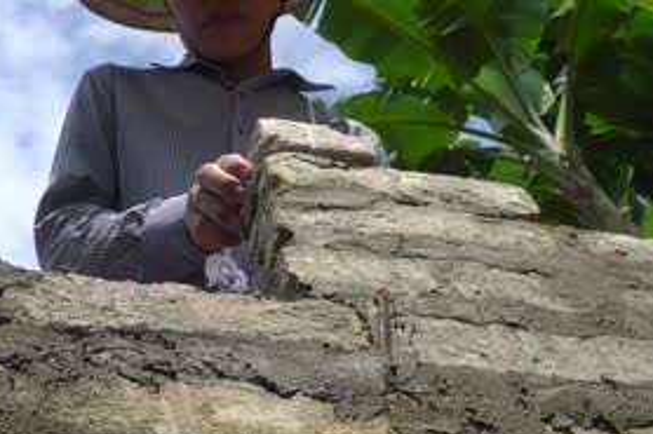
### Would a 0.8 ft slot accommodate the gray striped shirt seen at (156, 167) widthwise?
Nope

